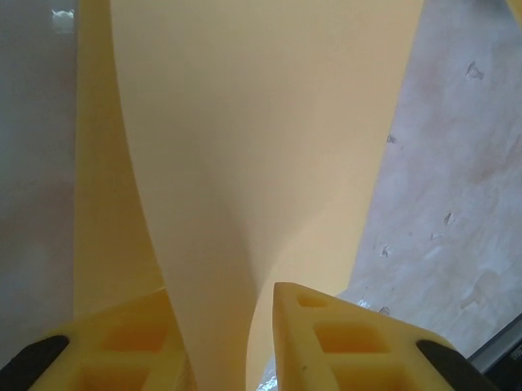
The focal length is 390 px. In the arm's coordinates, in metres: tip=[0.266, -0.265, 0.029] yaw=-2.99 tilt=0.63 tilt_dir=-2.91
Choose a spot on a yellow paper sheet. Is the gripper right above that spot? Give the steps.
Yellow paper sheet: at (262, 31)
Where the gripper would land: (208, 264)
Error right in the picture ~ 0.015 m
Error up in the picture ~ 0.059 m
Picture right, in the arm's axes = (cos(yaw), sin(yaw)) = (cos(-2.99), sin(-2.99)) = (-0.989, -0.151)
Picture up, in the arm's axes = (-sin(yaw), cos(yaw)) = (0.151, -0.989)
Move = error right * picture right + error up * picture up = 0.015 * (-0.989, -0.151) + 0.059 * (0.151, -0.989) = (-0.006, -0.061) m
Goal = tip + move = (0.266, -0.265) + (-0.006, -0.061) = (0.260, -0.326) m
Distance to move = sqrt((-0.006)**2 + (-0.061)**2) = 0.061 m
Lined up (within 0.02 m)? 0.061 >= 0.02, so no
